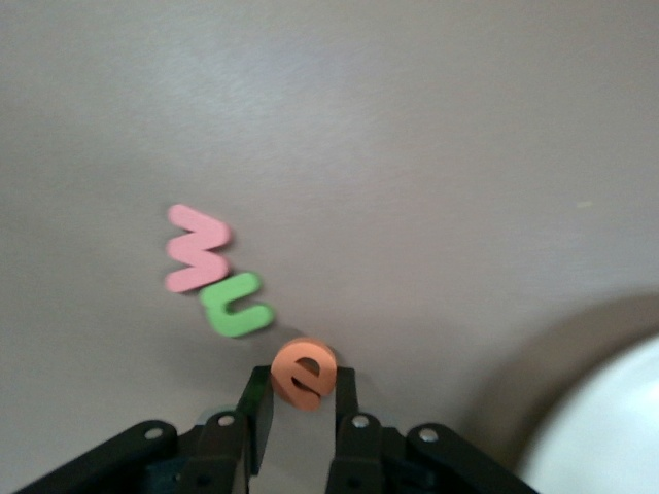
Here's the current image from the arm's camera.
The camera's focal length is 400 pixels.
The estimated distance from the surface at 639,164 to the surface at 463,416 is 0.133 m.
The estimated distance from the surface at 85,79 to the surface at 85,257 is 0.077 m.
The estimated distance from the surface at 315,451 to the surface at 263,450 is 0.043 m.
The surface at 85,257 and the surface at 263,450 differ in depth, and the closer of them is the surface at 263,450.
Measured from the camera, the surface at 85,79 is 0.170 m away.
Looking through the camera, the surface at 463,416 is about 0.171 m away.
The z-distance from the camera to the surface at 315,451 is 0.173 m.
